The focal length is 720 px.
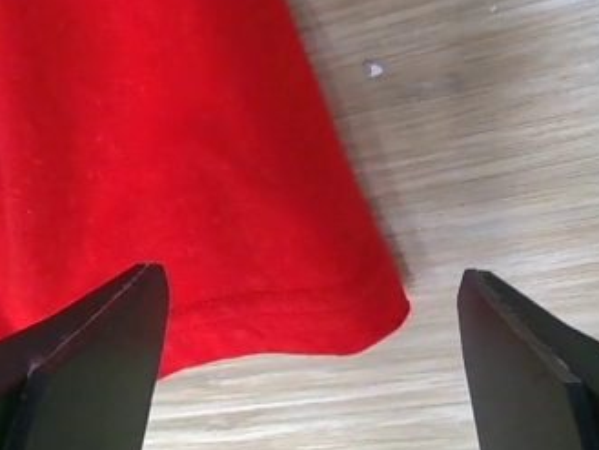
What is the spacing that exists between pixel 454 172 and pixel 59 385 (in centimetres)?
10.9

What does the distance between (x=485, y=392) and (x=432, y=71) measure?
0.239 feet

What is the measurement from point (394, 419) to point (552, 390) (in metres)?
0.125

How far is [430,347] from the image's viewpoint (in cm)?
19.5

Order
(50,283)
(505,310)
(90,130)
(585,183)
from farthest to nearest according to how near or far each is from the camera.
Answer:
(50,283), (90,130), (585,183), (505,310)

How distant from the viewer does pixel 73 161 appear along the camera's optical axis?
188mm

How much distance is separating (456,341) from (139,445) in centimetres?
9.4

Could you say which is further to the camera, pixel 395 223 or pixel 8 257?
pixel 8 257

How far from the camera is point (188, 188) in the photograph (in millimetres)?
187

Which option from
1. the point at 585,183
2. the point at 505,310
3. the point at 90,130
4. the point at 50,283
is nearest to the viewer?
the point at 505,310

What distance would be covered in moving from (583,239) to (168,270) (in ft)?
0.355

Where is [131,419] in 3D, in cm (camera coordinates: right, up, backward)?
(-2.9, -3.4, -12.6)

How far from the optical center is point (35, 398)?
0.085 m

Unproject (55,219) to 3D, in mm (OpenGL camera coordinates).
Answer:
(-66, 2, -196)

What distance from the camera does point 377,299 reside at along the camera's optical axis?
18.7cm

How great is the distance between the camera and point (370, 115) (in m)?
0.169

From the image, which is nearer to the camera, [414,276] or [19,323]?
[414,276]

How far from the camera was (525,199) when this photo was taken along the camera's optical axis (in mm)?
169

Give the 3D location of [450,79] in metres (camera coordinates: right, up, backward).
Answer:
(0.034, 0.033, -0.160)

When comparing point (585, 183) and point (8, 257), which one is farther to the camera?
point (8, 257)

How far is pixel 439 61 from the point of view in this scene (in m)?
0.159

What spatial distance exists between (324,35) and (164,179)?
5.7cm

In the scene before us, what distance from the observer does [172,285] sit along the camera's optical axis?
0.653ft
